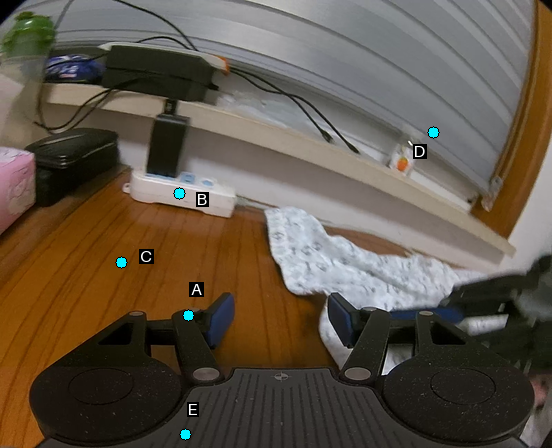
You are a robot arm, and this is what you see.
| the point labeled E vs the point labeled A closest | the point labeled E |
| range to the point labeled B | 27 cm |
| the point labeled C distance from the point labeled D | 54 cm |
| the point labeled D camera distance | 42 cm |
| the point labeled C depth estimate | 17 cm |
